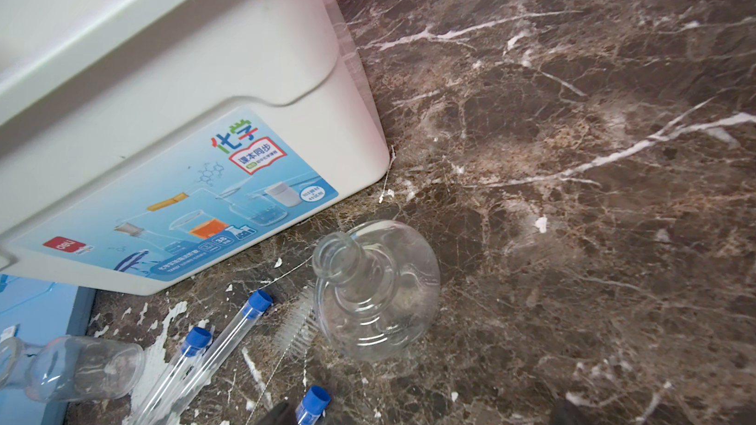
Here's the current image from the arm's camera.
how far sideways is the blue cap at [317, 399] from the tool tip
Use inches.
2.6 inches to the left
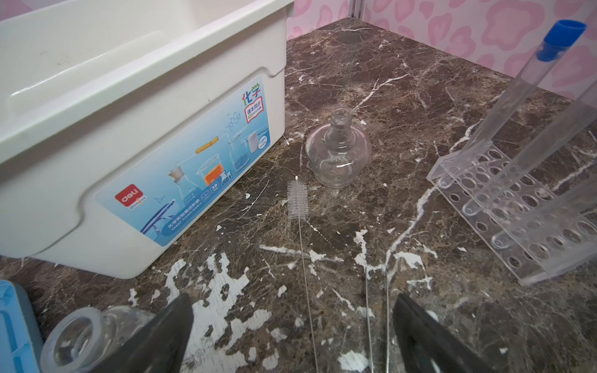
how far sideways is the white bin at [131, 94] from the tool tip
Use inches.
4.0 inches to the left
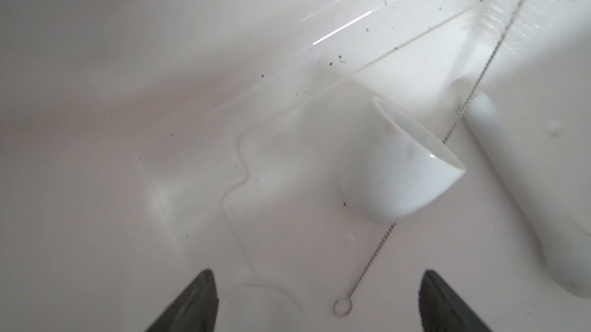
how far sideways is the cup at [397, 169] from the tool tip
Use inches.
1.1 inches to the right
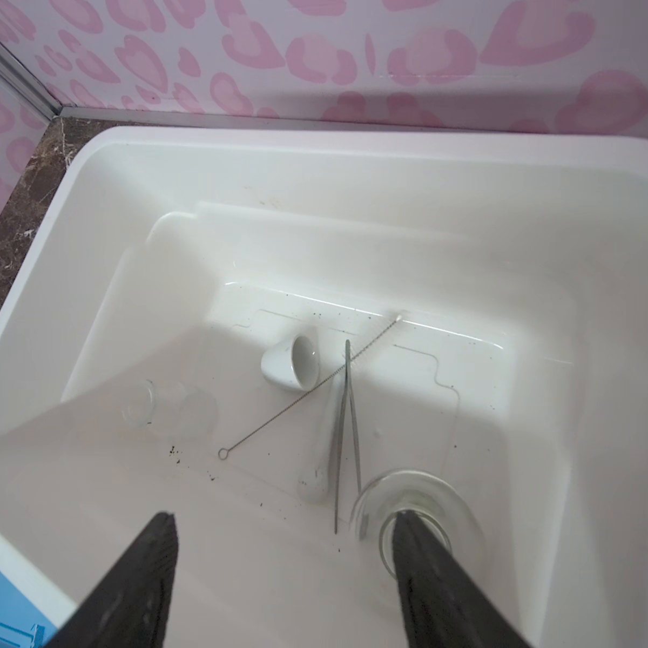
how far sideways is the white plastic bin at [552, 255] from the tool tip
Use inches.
5.2 inches to the right
